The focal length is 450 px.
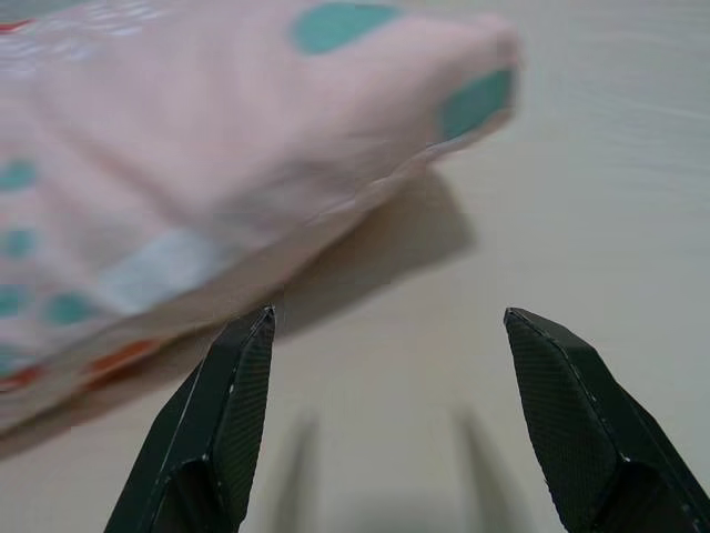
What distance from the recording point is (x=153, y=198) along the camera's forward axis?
0.150 metres

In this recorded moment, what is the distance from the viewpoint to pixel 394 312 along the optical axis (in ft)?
0.742

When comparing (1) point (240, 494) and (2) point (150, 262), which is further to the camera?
(2) point (150, 262)

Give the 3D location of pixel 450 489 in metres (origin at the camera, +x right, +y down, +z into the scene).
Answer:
(0.036, 0.084, 0.165)

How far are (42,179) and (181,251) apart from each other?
0.182ft

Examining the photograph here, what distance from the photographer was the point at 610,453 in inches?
2.63

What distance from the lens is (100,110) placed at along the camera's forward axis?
16.7cm

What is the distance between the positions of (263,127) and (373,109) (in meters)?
0.039

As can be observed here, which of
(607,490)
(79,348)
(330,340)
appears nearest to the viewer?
(607,490)

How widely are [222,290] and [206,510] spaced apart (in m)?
0.098

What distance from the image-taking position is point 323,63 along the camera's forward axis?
0.541 ft

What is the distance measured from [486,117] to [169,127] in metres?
0.116

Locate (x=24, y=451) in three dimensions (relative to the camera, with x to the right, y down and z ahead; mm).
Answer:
(-128, 74, 176)

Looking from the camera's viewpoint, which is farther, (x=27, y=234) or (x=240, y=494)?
(x=27, y=234)

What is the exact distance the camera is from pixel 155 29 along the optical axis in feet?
0.650

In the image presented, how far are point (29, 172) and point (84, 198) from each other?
0.079ft

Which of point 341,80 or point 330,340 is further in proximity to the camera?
point 330,340

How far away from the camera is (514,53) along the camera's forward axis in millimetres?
162

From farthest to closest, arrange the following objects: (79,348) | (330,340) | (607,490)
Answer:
(330,340), (79,348), (607,490)

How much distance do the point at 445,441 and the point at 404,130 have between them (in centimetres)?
11.9

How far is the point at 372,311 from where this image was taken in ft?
0.749

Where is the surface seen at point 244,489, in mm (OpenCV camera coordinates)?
(-19, 40, 79)

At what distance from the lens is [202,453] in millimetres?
64
